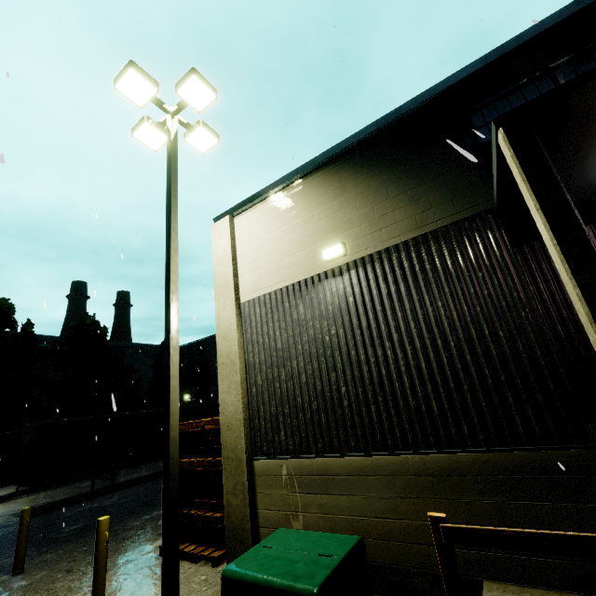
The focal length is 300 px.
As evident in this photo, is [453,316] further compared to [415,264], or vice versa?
[415,264]

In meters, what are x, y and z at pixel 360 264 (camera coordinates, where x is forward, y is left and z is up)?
(5.82, -1.23, 0.66)

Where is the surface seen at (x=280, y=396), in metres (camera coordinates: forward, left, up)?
(6.20, 0.36, -2.04)

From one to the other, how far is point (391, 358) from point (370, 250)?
6.86 ft

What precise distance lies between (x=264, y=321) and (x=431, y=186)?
4347 mm

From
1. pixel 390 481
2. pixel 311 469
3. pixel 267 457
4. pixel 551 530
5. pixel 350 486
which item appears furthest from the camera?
pixel 267 457

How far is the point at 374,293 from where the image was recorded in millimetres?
5535

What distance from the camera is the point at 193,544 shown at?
23.8 ft

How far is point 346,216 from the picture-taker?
6.22 m

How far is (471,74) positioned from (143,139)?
7.50 m

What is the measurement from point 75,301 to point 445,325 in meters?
61.4

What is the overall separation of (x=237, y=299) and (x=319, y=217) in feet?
9.15

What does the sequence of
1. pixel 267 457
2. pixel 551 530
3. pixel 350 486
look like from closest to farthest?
pixel 551 530 < pixel 350 486 < pixel 267 457

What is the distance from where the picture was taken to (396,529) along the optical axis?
4.57 m

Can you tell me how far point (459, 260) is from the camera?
15.9ft

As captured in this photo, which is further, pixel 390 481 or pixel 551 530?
pixel 390 481

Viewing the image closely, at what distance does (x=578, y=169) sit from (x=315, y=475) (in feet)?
20.3

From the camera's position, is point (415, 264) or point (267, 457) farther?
point (267, 457)

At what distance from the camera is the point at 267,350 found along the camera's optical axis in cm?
663

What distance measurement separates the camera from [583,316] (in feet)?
8.27

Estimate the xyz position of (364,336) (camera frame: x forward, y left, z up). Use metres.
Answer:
(5.47, -1.22, -0.71)

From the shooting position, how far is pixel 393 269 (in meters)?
5.43

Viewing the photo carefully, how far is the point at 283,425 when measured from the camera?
6.02m
